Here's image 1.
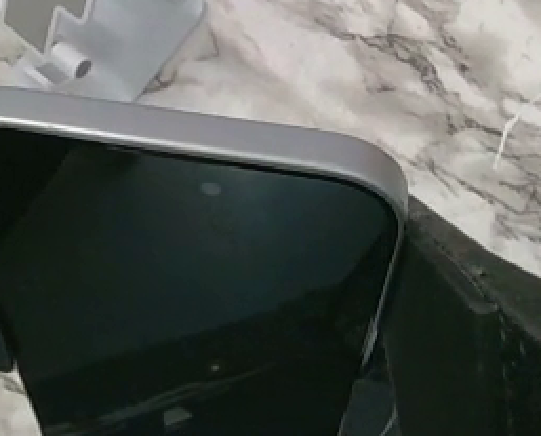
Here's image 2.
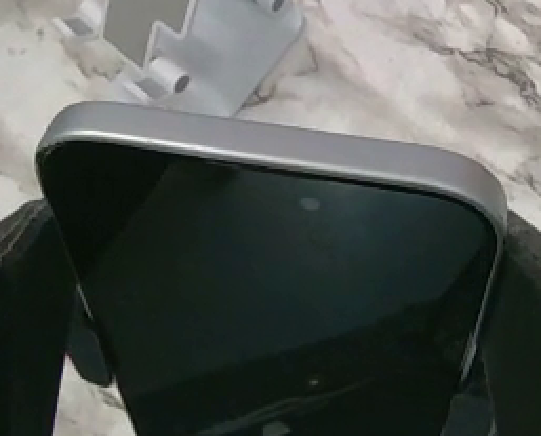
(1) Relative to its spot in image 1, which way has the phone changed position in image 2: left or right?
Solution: Right.
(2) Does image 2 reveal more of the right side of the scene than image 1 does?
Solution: No.
